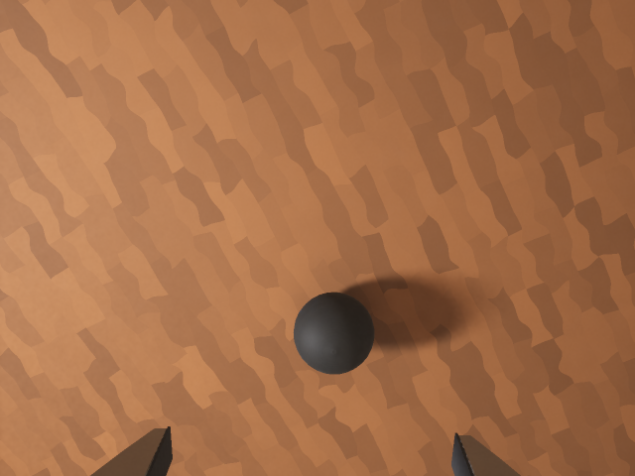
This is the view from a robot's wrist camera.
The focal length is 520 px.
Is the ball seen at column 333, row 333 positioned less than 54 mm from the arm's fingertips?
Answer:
No.
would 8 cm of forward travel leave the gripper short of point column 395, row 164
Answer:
Yes.
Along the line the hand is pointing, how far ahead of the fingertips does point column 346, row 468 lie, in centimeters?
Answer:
12.1 cm.
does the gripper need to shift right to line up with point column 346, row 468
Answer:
Yes.
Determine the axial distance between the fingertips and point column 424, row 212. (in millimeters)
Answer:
125 mm.
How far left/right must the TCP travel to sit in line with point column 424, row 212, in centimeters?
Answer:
Right 5.0 cm.
